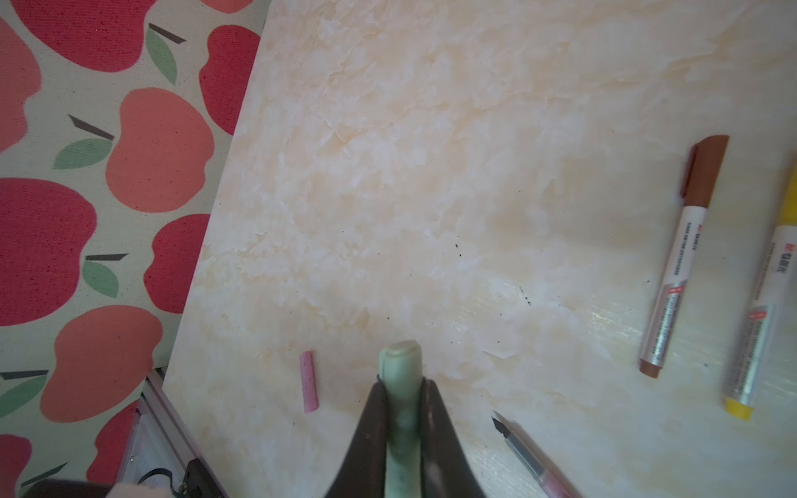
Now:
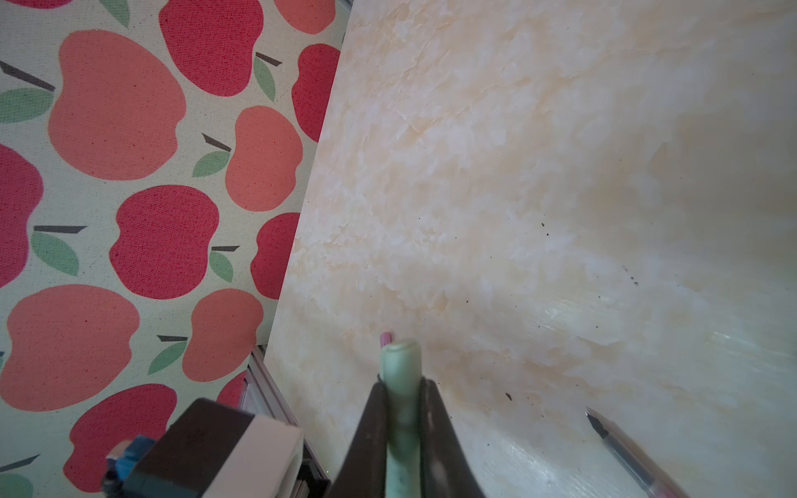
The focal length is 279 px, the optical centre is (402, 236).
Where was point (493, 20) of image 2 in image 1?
[416, 40]
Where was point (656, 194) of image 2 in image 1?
[545, 225]
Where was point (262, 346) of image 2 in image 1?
[160, 369]
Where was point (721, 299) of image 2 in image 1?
[588, 318]
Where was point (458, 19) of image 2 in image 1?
[384, 31]
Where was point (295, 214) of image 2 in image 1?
[204, 216]
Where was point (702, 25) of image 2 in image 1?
[582, 82]
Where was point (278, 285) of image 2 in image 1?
[182, 297]
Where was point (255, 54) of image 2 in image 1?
[149, 25]
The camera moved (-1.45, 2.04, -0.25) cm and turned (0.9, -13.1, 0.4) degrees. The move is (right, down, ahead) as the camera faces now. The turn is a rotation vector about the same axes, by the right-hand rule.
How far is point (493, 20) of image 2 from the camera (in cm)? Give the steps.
Match in image 1: (416, 40)
Lens distortion: small, but non-square pixels can throw off triangulation
Depth: about 30.3 cm
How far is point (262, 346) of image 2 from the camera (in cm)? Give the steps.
Match in image 1: (160, 369)
Lens distortion: small, but non-square pixels can throw off triangulation
Depth: about 62.0 cm
